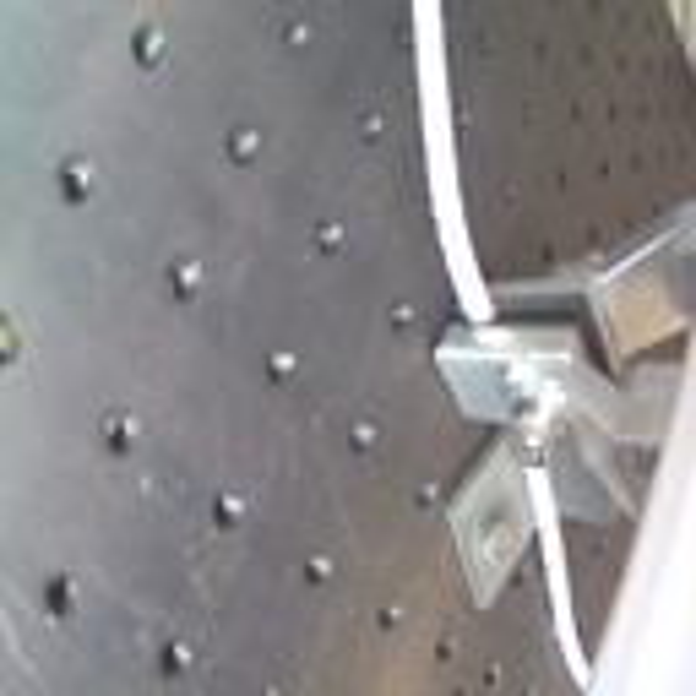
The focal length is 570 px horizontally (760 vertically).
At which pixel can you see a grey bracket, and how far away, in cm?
(546,367), 11.5 cm

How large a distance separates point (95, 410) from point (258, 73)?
6.0 centimetres

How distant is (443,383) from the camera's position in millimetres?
144

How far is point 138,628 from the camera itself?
3.72 inches

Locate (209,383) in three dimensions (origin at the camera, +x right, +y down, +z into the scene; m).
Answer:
(-0.025, 0.005, 0.105)

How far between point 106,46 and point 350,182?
0.058 metres

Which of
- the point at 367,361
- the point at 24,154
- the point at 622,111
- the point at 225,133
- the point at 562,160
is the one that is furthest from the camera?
the point at 622,111

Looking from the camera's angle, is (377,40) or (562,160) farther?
(562,160)

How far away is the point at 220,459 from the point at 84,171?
0.047 metres

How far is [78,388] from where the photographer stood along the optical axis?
9.0 centimetres

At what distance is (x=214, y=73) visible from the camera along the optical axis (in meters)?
0.106

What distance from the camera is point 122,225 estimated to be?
0.095 metres

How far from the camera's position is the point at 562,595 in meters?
0.165

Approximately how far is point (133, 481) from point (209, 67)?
61 mm

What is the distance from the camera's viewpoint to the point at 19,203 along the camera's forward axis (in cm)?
8.3

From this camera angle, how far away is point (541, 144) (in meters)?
0.176

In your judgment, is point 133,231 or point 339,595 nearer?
point 133,231

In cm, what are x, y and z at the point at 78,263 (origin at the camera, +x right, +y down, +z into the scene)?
(-4.5, -1.1, 9.0)
